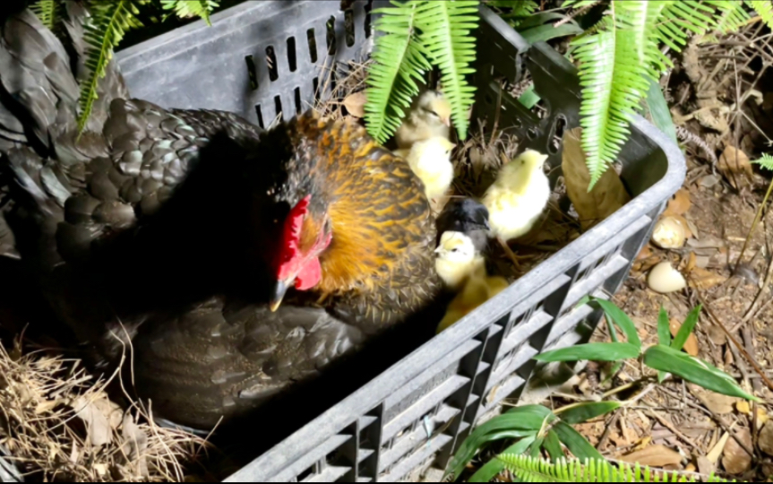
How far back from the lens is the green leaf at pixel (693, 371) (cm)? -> 65.3 cm.
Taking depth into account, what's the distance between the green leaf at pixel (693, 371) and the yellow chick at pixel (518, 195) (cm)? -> 21.9 cm.
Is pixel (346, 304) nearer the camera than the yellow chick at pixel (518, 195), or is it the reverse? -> Pixel (346, 304).
